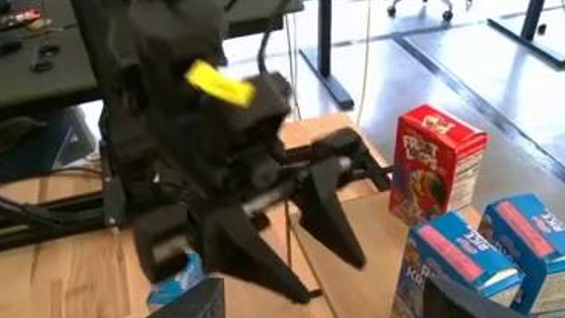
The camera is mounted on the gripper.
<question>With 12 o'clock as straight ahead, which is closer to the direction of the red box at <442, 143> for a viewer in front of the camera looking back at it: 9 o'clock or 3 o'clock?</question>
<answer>9 o'clock</answer>
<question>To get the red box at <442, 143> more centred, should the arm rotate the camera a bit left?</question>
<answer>No</answer>
